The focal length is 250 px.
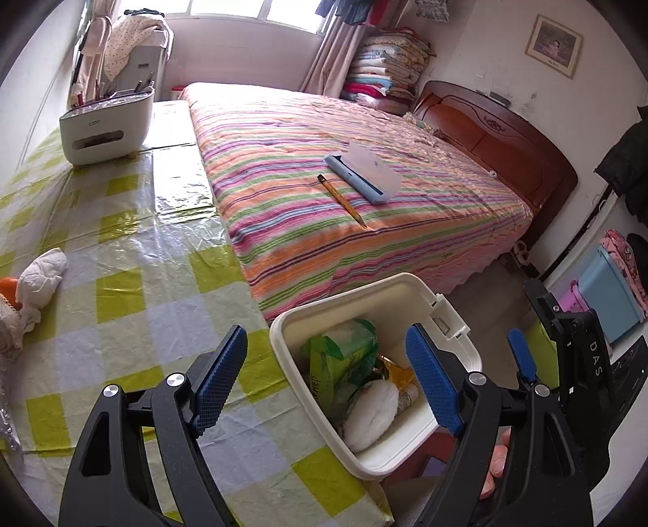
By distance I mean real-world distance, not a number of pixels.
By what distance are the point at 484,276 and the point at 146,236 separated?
168.0 centimetres

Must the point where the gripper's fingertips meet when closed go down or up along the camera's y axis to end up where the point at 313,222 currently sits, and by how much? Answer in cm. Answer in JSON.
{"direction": "up", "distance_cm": 9.4}

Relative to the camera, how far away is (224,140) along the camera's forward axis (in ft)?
1.570

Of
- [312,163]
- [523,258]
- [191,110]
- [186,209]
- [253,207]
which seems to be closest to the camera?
[186,209]

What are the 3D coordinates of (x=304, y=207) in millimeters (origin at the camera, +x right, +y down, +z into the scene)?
(-31, -86, 357)

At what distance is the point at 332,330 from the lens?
0.917ft

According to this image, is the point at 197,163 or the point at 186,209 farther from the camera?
the point at 197,163

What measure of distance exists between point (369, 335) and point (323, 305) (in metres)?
0.100

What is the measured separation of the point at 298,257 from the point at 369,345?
148mm

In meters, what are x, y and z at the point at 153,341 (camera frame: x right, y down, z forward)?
(-0.145, 0.063, 0.167)

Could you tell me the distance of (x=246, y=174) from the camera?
15.49 inches

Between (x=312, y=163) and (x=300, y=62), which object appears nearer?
(x=312, y=163)

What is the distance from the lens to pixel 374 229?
0.380 meters

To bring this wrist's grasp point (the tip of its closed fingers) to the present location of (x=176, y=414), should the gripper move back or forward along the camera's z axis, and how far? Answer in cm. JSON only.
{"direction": "back", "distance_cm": 7.6}

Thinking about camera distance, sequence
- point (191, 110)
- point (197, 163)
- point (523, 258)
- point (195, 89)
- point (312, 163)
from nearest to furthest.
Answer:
point (197, 163)
point (312, 163)
point (191, 110)
point (195, 89)
point (523, 258)

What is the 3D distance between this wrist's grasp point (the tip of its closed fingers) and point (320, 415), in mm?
84

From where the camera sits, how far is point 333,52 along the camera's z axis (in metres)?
1.942

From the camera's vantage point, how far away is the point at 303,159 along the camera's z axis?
47.1 cm

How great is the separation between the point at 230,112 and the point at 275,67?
7.045 ft

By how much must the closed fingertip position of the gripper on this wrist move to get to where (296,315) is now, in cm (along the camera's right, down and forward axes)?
(-2.6, 1.0, 9.5)

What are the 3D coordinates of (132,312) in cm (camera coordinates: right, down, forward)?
(-17.6, 4.2, 17.5)

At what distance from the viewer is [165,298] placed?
198 millimetres

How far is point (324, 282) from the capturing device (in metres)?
0.328

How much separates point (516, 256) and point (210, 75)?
3147 mm

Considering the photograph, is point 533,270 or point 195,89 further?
point 533,270

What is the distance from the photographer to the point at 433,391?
0.267 ft

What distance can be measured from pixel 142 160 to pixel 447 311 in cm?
56.7
